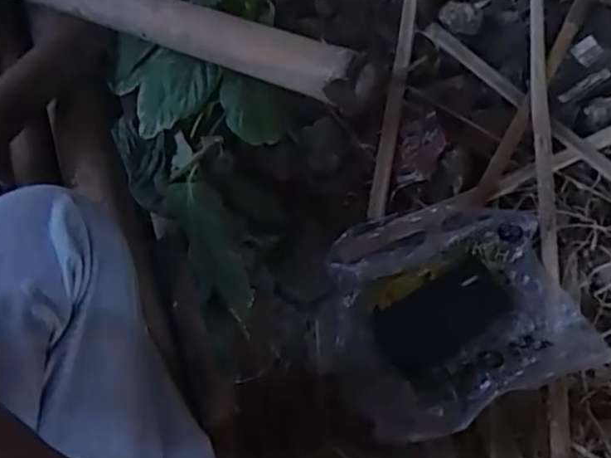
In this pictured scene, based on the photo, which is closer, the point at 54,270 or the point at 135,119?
the point at 54,270

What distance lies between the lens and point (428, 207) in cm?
84.8

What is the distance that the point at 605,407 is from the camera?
0.753 metres

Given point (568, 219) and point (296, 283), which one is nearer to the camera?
point (296, 283)

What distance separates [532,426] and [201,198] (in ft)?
1.441

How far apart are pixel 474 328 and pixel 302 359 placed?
0.209 meters

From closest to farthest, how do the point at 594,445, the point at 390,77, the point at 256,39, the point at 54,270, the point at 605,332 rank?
the point at 54,270 → the point at 256,39 → the point at 594,445 → the point at 605,332 → the point at 390,77

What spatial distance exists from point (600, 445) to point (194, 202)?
51.2cm

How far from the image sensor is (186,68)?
28.58 inches

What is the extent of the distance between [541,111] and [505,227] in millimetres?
214

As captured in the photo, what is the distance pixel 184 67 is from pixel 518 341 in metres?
0.490

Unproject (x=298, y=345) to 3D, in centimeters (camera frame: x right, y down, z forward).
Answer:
(-0.8, 13.7, 77.4)

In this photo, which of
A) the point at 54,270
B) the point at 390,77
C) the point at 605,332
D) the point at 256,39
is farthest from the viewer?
the point at 390,77

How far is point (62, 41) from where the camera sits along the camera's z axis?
827mm

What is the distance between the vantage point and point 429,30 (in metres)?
0.978

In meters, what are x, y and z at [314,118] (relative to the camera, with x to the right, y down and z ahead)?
(0.012, -0.152, 0.896)

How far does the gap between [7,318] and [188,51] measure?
1.138ft

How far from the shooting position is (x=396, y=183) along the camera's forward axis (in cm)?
87.2

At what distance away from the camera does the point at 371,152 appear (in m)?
0.897

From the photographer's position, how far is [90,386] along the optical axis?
1.677 feet

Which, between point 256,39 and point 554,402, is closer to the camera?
point 256,39

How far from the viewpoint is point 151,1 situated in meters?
0.709

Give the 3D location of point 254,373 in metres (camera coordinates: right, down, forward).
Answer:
(-0.051, 0.144, 0.654)
